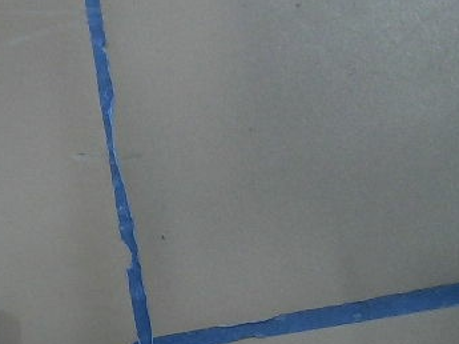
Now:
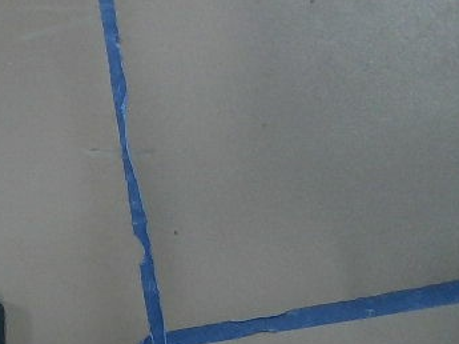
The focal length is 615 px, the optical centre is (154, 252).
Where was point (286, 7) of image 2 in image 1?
[272, 11]
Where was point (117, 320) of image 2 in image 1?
[105, 326]
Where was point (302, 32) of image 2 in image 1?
[288, 36]
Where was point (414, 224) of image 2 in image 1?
[400, 229]
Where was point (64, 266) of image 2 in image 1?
[51, 271]
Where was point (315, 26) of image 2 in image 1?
[301, 30]
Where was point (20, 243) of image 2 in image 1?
[7, 248]
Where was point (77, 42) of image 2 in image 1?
[64, 46]
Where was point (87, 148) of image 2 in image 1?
[74, 153]
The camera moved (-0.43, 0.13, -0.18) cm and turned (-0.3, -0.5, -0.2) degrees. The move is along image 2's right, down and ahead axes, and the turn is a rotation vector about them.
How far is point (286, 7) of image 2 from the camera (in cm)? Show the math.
In image 1: (272, 11)
Lens distortion: small
Without the rotation = (272, 11) rotated by (0.3, 0.5, 0.2) degrees = (279, 7)
Parallax in x = 279 - 286 = -7 px, too small to triangulate
Estimated depth ≈ 32.1 cm
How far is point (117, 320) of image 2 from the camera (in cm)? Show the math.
In image 1: (105, 326)
Lens distortion: small
Without the rotation = (105, 326) rotated by (0.3, 0.5, 0.2) degrees = (110, 323)
Parallax in x = 110 - 117 = -7 px, too small to triangulate
Estimated depth ≈ 35.5 cm
